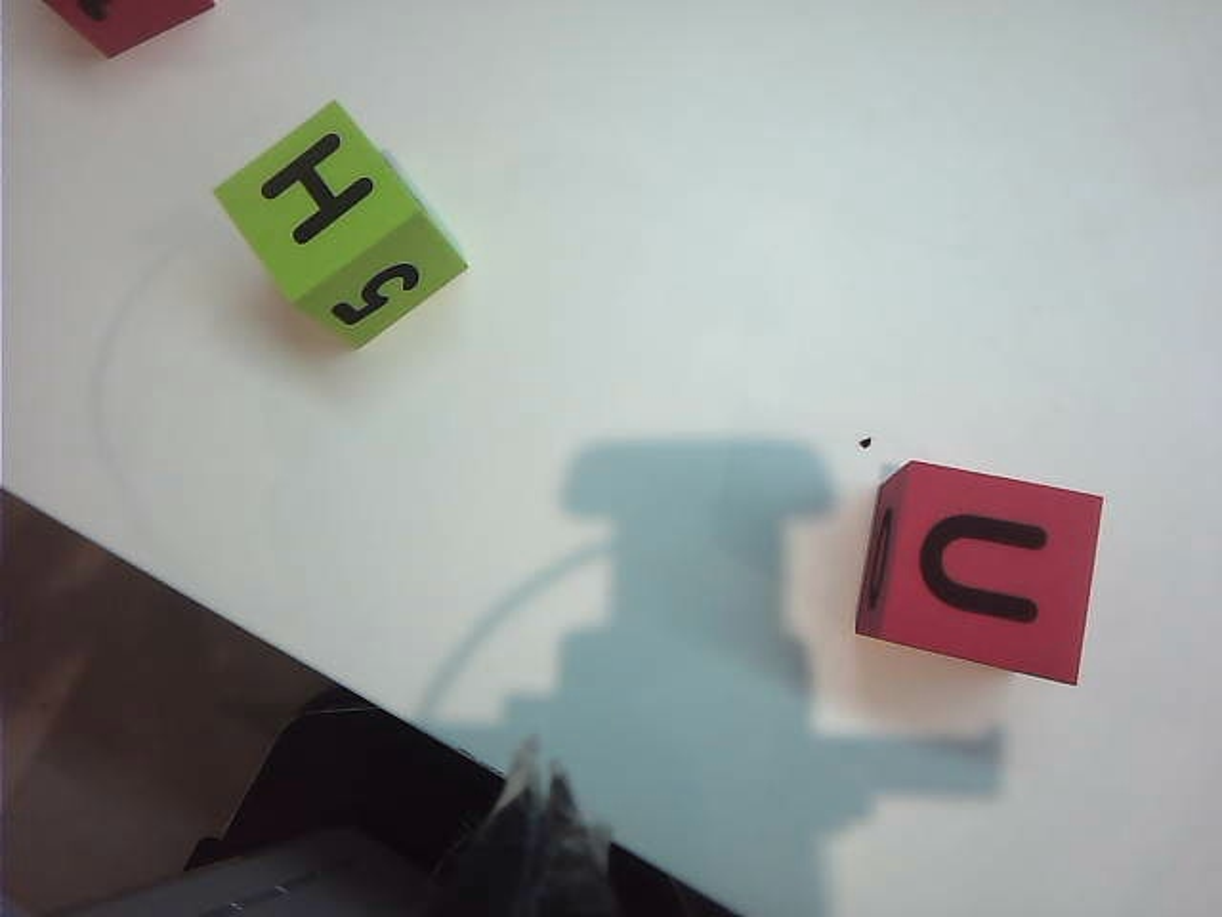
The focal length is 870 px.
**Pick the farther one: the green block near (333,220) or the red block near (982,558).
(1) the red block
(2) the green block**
(2) the green block

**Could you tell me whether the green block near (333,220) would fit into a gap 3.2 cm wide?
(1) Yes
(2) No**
(2) No

